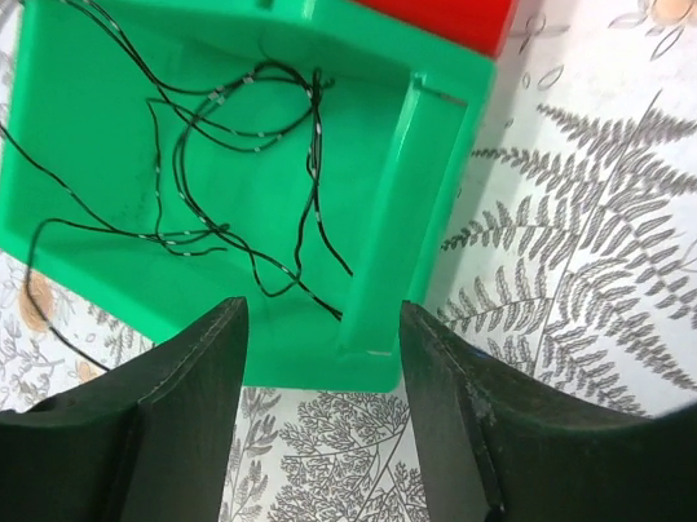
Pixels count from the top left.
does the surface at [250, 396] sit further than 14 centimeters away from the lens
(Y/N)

Y

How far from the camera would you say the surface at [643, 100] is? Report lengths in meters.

0.170 meters

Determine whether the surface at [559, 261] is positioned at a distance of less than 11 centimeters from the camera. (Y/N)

N

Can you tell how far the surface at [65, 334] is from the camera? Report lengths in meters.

0.324 meters

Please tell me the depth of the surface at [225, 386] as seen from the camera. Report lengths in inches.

4.5 inches

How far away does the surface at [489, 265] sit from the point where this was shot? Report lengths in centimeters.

19.7 centimeters

